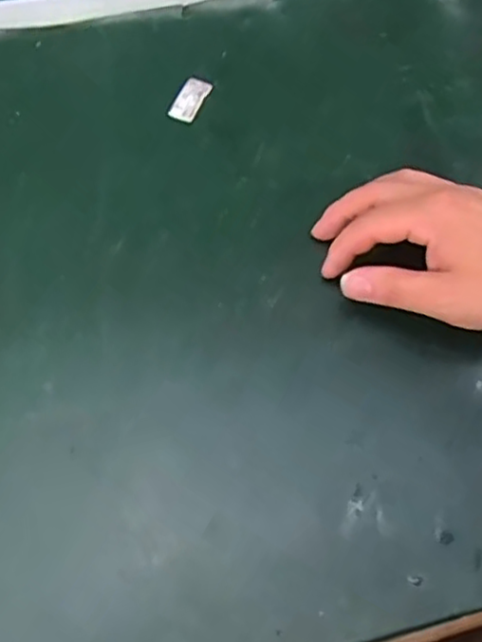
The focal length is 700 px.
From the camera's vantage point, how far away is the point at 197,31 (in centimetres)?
45.9

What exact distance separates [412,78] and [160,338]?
9.42 inches

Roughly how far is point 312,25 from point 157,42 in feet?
0.349

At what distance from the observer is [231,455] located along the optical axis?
329 mm

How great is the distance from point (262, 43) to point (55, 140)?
0.497 feet

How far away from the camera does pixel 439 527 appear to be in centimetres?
31.5

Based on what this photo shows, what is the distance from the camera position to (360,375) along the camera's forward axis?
1.149ft

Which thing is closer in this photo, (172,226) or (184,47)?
(172,226)

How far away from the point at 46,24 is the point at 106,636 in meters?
0.376

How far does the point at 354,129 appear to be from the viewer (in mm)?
426

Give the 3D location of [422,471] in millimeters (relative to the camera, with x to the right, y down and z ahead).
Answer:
(84, 69, 328)

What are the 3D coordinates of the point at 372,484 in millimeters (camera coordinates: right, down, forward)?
(60, 74, 325)

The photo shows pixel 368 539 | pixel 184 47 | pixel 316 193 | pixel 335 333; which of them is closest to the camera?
pixel 368 539

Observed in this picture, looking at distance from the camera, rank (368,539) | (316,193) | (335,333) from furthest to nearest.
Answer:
(316,193) > (335,333) > (368,539)

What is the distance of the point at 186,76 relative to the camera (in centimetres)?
44.7

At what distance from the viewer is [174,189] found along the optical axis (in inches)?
15.95

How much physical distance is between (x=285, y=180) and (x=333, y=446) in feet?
0.527

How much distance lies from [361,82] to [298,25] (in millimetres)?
63

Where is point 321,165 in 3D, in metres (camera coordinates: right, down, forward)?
(0.048, -0.094, 0.416)

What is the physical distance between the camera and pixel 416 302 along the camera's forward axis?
1.093 ft

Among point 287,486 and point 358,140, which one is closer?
point 287,486

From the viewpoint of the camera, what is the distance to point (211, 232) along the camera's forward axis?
39.2 cm

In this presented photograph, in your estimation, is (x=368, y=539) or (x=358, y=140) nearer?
(x=368, y=539)
